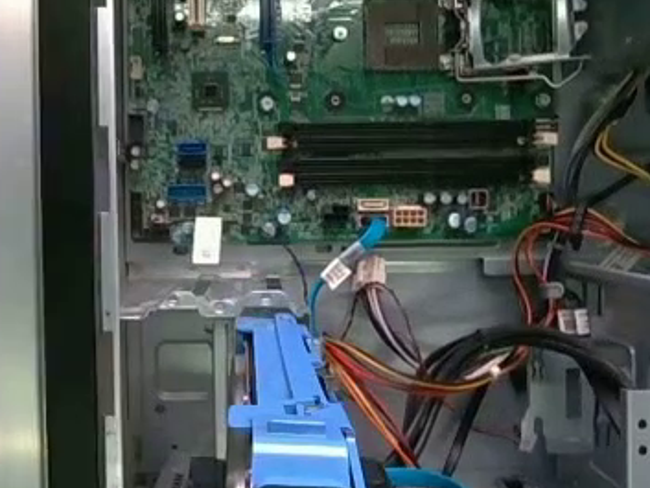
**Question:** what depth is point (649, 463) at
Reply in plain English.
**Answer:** About 29.3 cm.

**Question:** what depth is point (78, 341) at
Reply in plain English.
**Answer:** About 25.8 cm.

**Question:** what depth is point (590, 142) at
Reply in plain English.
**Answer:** About 41.9 cm.

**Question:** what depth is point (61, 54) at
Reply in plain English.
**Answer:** About 25.0 cm.

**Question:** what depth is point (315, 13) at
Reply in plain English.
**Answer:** About 41.3 cm.

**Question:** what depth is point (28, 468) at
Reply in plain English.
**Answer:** About 43.2 cm.

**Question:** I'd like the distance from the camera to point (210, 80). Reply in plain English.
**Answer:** Point (210, 80) sits about 40.8 cm away.

